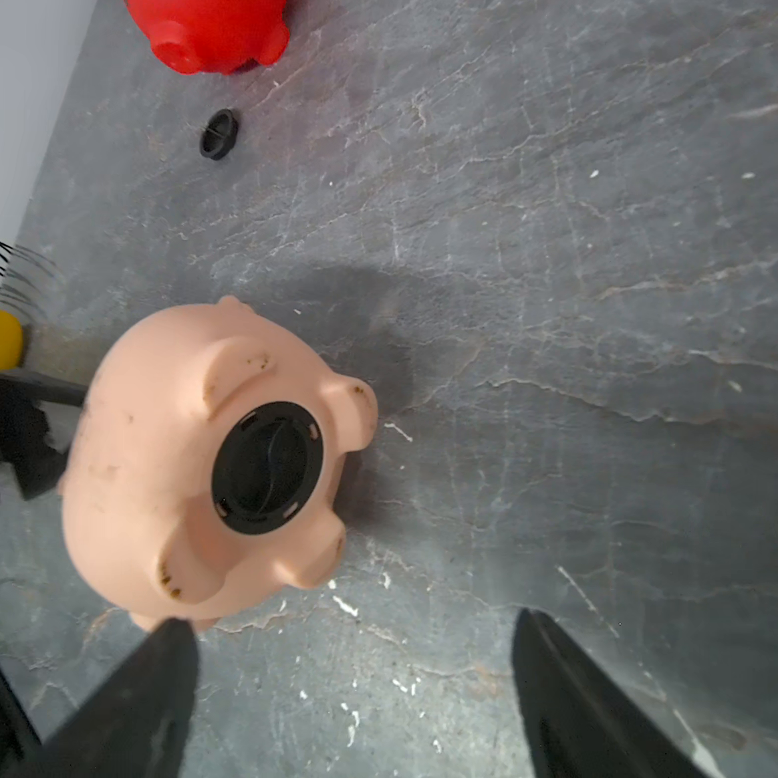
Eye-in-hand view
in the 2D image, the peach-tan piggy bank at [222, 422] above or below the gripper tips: above
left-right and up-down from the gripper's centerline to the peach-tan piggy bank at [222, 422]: left: 2 inches, then up: 1 inch
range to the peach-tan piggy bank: 5 inches
